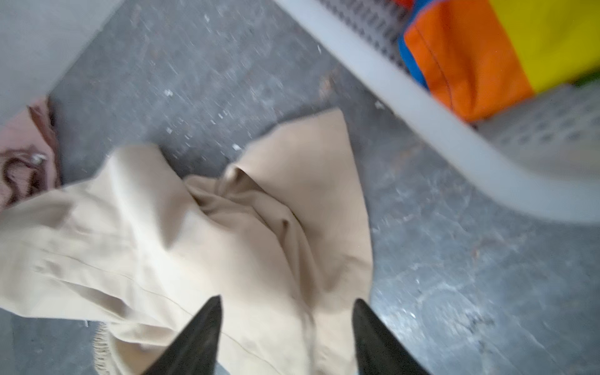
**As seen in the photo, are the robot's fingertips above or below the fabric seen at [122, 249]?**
below

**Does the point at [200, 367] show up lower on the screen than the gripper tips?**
yes

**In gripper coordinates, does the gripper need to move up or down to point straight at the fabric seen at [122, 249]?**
down

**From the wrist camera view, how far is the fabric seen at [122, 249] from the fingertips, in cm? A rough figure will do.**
25

